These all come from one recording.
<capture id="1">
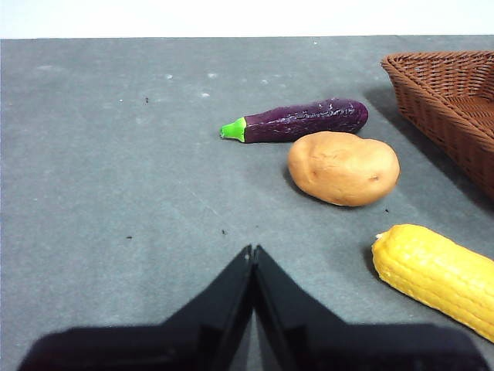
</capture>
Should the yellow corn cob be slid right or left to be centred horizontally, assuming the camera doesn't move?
left
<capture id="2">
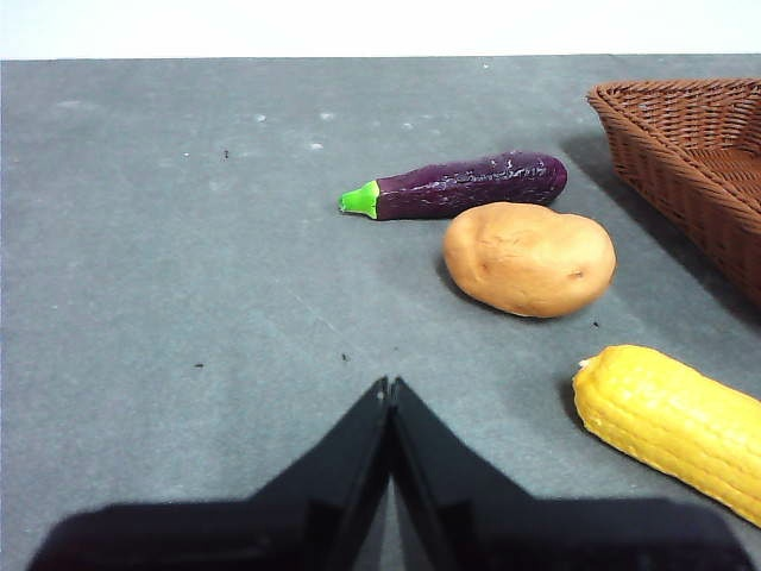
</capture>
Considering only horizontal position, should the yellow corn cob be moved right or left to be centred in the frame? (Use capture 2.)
left
